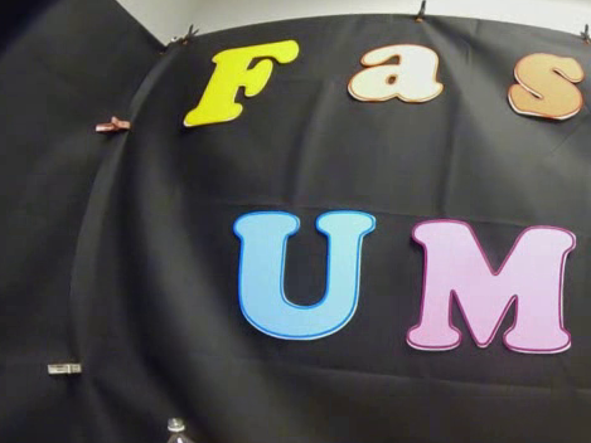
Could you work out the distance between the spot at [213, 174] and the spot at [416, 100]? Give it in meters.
About 0.558 meters apart.

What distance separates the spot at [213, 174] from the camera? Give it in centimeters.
Its depth is about 110.8 centimeters.

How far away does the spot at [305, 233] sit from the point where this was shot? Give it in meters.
It's about 0.975 meters away.

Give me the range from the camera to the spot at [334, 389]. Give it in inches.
Estimated at 33.1 inches.

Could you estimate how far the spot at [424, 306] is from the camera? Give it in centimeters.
Roughly 83.8 centimeters.

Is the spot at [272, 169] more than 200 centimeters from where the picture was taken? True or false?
False

